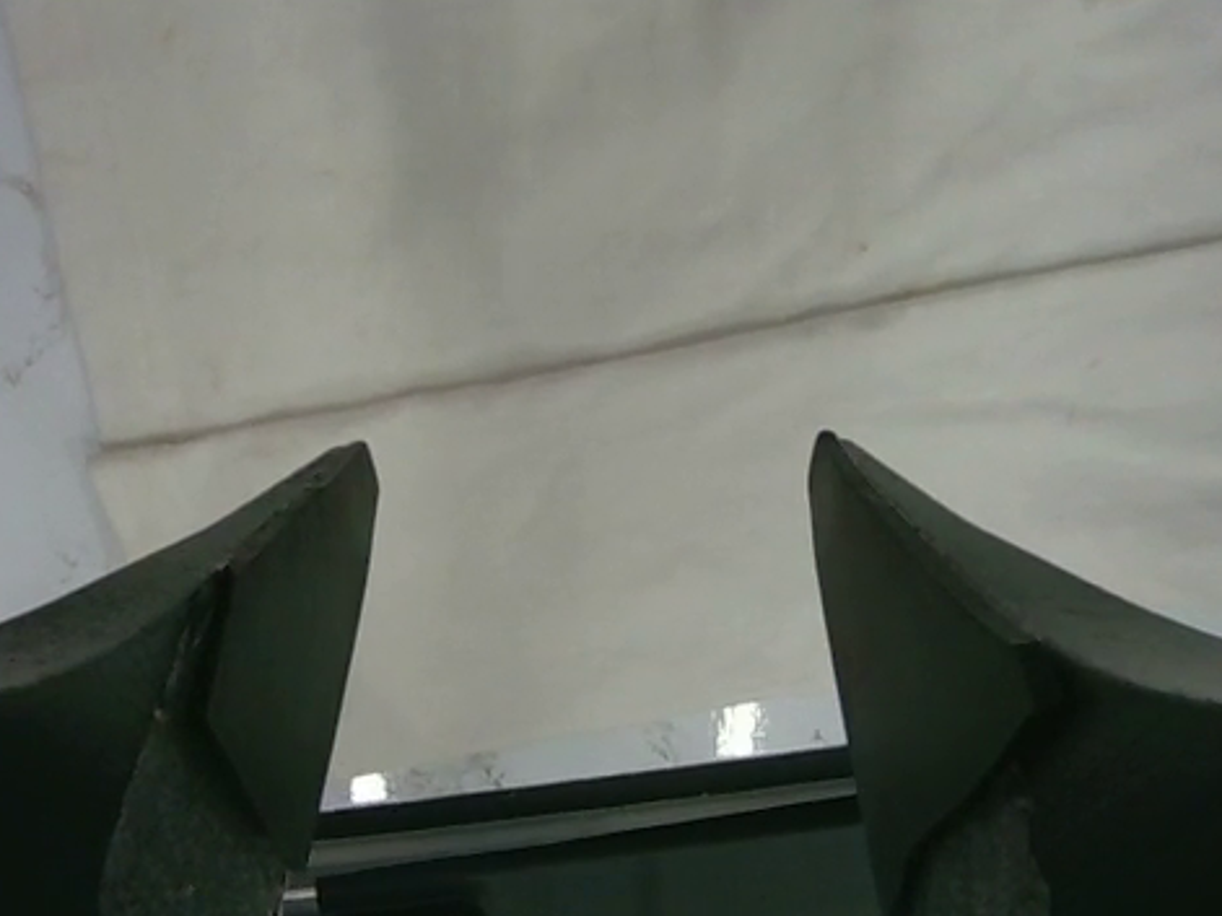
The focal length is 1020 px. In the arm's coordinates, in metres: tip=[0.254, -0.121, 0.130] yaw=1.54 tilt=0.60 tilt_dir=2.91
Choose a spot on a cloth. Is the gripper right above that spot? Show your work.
Cloth: at (499, 73)
Spot straight below the gripper: (528, 278)
Error right in the picture ≈ -0.006 m
Error up in the picture ≈ 0.051 m
Picture right, in the arm's axes = (cos(yaw), sin(yaw)) = (cos(1.54), sin(1.54)) = (0.031, 1.000)
Picture up, in the arm's axes = (-sin(yaw), cos(yaw)) = (-1.000, 0.031)
Move = error right * picture right + error up * picture up = -0.006 * (0.031, 1.000) + 0.051 * (-1.000, 0.031) = (-0.051, -0.004) m
Target = tip + move = (0.254, -0.121) + (-0.051, -0.004) = (0.203, -0.125) m
Length of the move = sqrt((-0.051)^2 + (-0.004)^2) = 0.051 m
Lined up (within 0.02 m)? 0.051 >= 0.02, so no
